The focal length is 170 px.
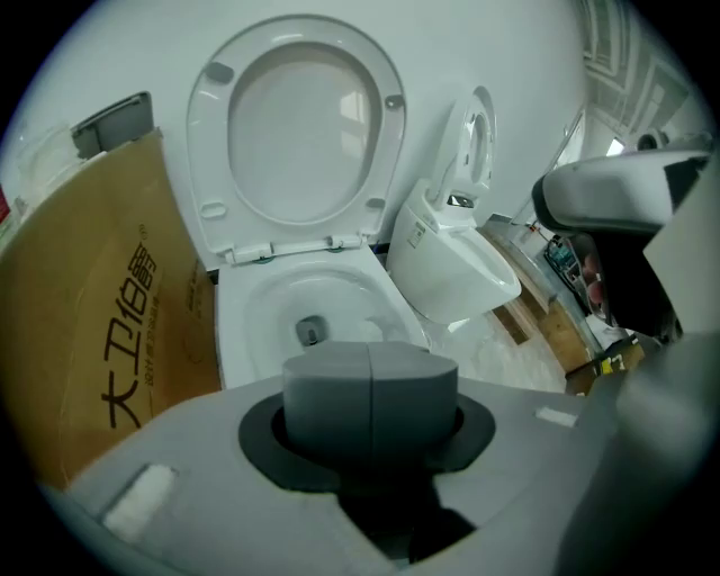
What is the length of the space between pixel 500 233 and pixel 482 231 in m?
0.253

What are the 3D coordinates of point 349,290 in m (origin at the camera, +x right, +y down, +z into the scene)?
(-0.037, 0.013, 0.440)

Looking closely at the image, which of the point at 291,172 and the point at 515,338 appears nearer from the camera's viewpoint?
the point at 291,172

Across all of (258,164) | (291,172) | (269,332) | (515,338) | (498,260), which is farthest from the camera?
(515,338)

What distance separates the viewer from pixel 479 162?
595 millimetres

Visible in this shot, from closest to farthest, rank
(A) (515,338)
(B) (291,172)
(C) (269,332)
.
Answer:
(B) (291,172) → (C) (269,332) → (A) (515,338)

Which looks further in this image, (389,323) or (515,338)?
(515,338)

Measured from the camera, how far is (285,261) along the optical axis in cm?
34.3

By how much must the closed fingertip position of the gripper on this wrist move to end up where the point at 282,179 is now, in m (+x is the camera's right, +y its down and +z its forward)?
(-0.140, -0.229, 0.128)

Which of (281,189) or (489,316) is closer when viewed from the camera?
(281,189)

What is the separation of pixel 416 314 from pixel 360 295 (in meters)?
0.525

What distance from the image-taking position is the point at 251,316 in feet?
0.931

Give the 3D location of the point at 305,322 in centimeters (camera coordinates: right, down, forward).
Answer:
(-16.6, 10.5, 46.5)

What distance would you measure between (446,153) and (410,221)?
30.1cm

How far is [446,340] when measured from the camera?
2.617 feet

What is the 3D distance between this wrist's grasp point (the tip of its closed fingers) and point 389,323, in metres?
0.258

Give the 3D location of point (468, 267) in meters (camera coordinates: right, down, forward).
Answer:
(0.378, -0.067, 0.552)

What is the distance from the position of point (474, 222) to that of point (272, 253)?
949 millimetres

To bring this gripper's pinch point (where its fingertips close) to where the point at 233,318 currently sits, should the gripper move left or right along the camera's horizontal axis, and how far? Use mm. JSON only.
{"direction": "left", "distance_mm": 225}

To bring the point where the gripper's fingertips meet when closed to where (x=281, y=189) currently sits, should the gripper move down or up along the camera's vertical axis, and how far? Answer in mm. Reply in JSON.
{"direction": "up", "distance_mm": 216}

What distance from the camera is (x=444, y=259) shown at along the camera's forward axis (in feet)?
2.004

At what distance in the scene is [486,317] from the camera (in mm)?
983

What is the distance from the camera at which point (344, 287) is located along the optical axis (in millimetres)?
439

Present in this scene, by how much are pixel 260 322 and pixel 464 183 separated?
80.4 centimetres

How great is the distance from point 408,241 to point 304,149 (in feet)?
1.912

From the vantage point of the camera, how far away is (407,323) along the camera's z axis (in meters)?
0.329

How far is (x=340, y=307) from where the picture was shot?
1.507ft
